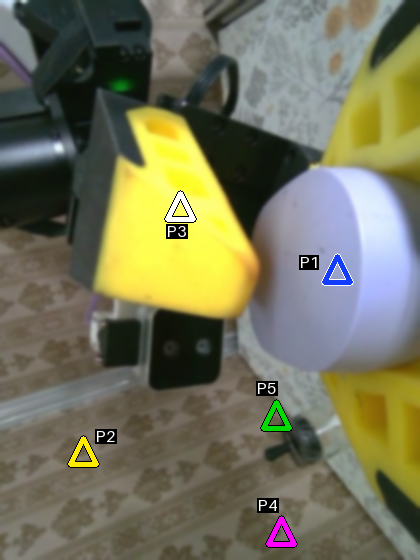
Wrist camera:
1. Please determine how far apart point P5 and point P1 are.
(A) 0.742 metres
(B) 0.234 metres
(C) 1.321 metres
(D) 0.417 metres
A
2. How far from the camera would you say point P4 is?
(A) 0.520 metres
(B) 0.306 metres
A
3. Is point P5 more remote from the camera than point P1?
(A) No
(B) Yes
B
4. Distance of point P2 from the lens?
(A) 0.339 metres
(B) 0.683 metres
B
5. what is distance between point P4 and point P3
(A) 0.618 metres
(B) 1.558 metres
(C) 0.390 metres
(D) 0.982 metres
A
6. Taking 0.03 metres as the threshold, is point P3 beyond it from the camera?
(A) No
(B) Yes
B
